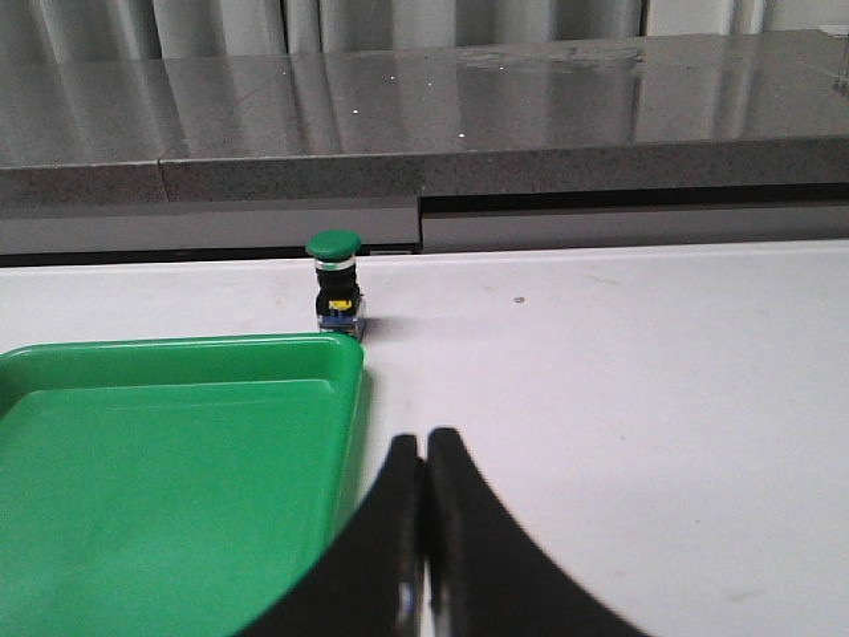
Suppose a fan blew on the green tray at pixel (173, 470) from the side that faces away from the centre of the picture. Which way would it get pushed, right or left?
right
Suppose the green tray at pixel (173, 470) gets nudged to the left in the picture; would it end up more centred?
no
